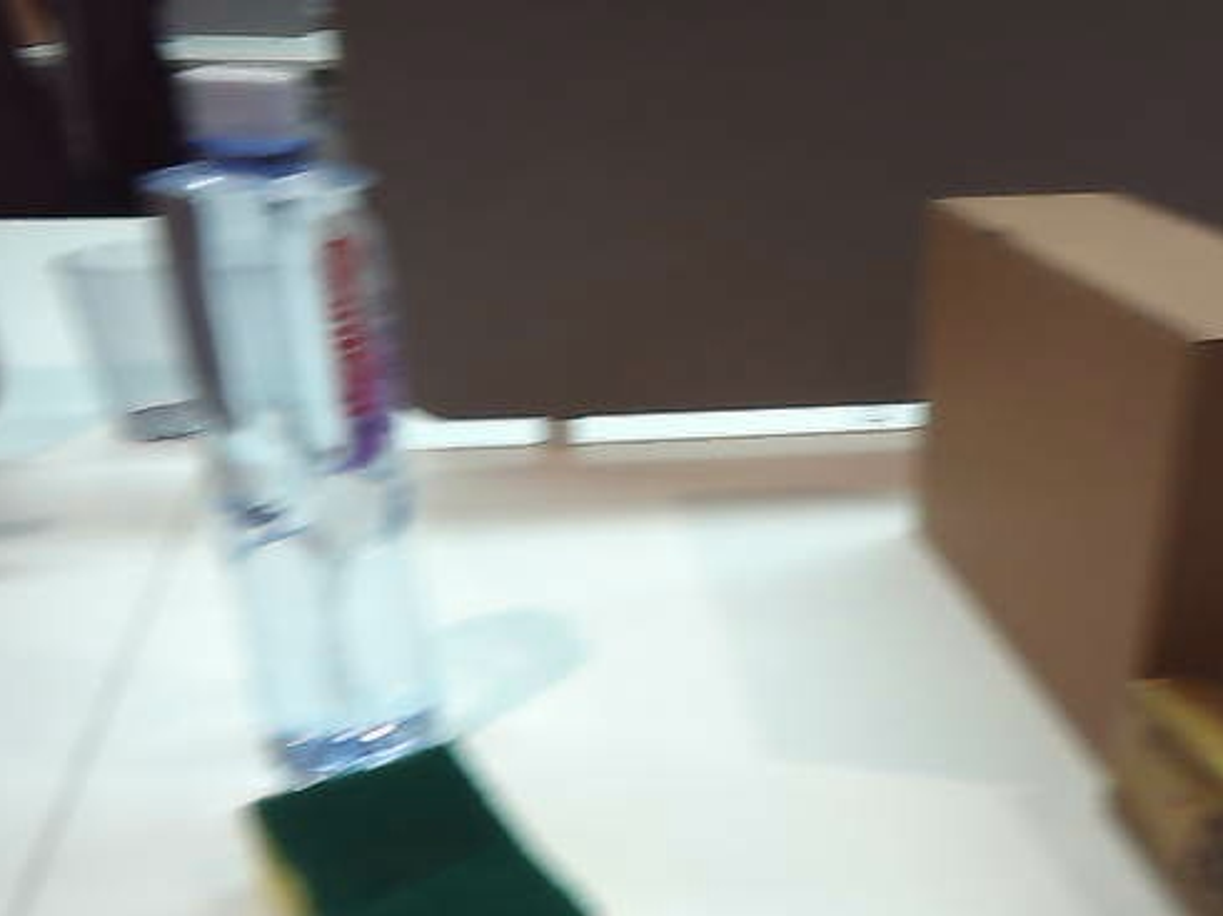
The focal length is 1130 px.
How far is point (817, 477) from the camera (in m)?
0.684
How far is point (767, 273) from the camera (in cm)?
67.9
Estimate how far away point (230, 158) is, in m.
0.313
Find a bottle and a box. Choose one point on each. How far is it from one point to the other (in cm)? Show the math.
Bottle: pixel (283, 285), depth ≈ 32.4 cm
Box: pixel (1181, 413), depth ≈ 35.1 cm
Gap across the image ≈ 26.8 cm
Depth gap = 35.1 - 32.4 = 2.7 cm
Total distance = √(gap across the image² + depth gap²) = √(26.8² + 2.7²) = 26.9 cm
